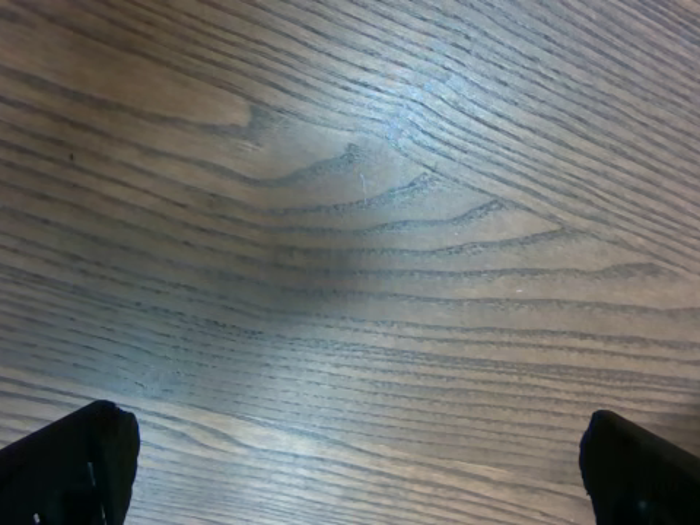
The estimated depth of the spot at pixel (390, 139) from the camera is seventeen centimetres.
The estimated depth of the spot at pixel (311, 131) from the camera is seventeen centimetres.
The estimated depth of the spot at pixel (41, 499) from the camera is seven centimetres.
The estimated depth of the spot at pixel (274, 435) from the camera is twenty centimetres.
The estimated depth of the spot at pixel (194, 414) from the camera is twenty centimetres.
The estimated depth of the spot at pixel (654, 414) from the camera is twenty-four centimetres.
